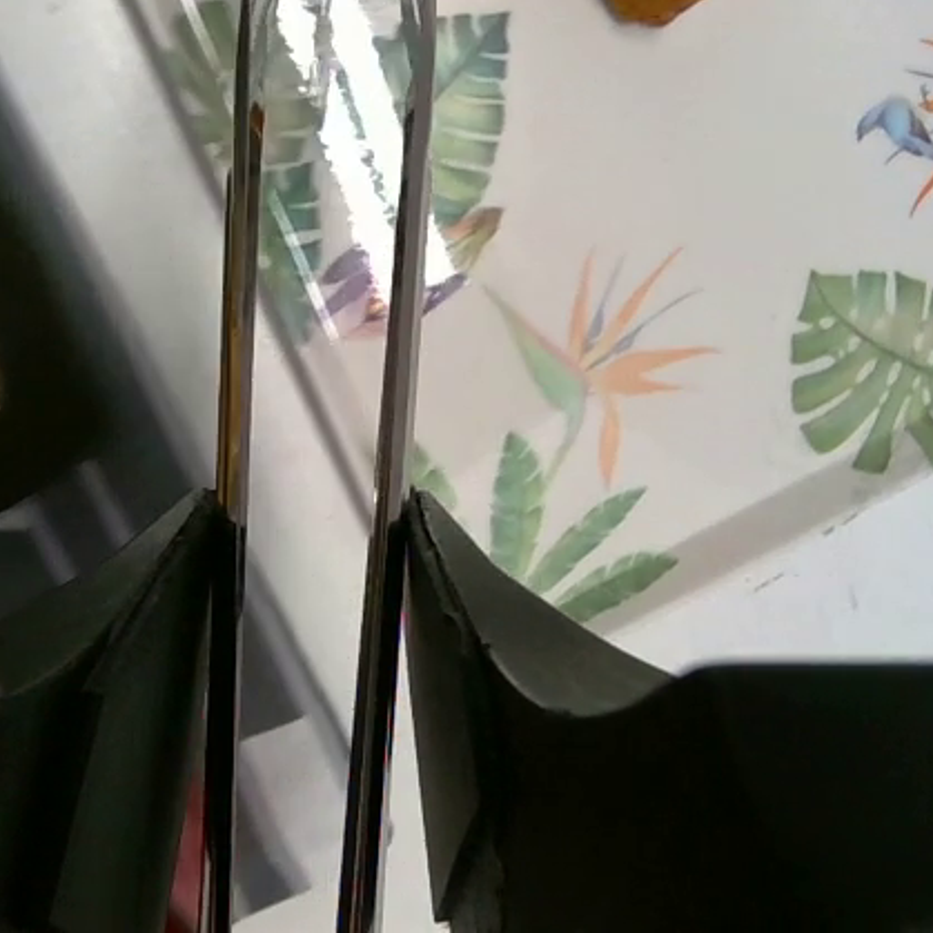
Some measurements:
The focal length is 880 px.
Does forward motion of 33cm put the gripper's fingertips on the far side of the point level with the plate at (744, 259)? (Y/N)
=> Y
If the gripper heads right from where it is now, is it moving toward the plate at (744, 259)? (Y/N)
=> Y
